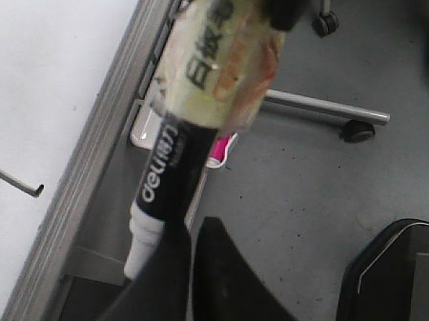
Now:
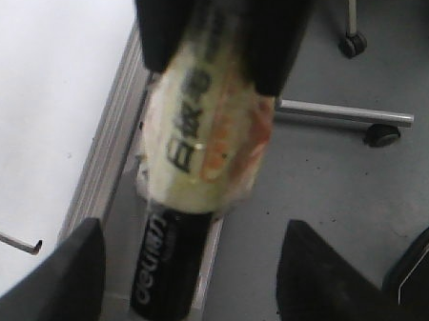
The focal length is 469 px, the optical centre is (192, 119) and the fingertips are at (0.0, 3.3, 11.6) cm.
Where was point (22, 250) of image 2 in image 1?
[24, 192]
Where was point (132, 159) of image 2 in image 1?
[130, 120]
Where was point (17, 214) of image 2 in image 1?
[22, 157]
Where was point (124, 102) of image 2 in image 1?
[130, 62]
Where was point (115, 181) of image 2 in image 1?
[116, 136]
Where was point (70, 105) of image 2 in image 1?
[77, 59]
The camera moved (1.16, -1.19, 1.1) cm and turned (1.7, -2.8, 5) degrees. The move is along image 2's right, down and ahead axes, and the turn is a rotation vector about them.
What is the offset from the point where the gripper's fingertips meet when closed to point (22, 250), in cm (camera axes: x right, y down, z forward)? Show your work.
Match in image 1: (24, 192)
Lens distortion: small
Without the rotation = (24, 192) rotated by (-1.7, 2.8, -5) degrees = (56, 218)
Shift in x = 56 - 22 = 34 px
Pixels from centre = 56 - 192 = -136 px
Depth = (focal length × move right - pixels from centre × move ahead) / shift = (469 × 1.16 - (-136) × 1.1) / 34 = (544.04 - (-149.6)) / 34 = 693.64 / 34 = 20.4 cm
Right of the camera = (x - centre x) × depth / focal length = (22 - 192) × 20.4 / 469 = -7.4 cm
Down from the camera = (y - centre y) × depth / focal length = (250 - 119) × 20.4 / 469 = 5.7 cm
From the fingertips = (right, down, depth) - fingertips = (-7.4, 5.7, 20.4) - (0.0, 3.3, 11.6) = (-7.4, 2.4, 8.8) cm
Would closing now pinch that exact spot? no
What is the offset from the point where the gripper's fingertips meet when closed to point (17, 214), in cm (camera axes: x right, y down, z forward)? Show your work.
Match in image 1: (22, 157)
Lens distortion: small
Without the rotation = (22, 157) rotated by (-1.7, 2.8, -5) degrees = (51, 184)
Shift in x = 51 - 17 = 34 px
Pixels from centre = 51 - 192 = -141 px
Depth = (focal length × move right - pixels from centre × move ahead) / shift = (469 × 1.16 - (-141) × 1.1) / 34 = (544.04 - (-155.1)) / 34 = 699.14 / 34 = 20.6 cm
Right of the camera = (x - centre x) × depth / focal length = (17 - 192) × 20.6 / 469 = -7.7 cm
Down from the camera = (y - centre y) × depth / focal length = (214 - 119) × 20.6 / 469 = 4.2 cm
From the fingertips = (right, down, depth) - fingertips = (-7.7, 4.2, 20.6) - (0.0, 3.3, 11.6) = (-7.7, 0.9, 9.0) cm
Would closing now pinch that exact spot? no
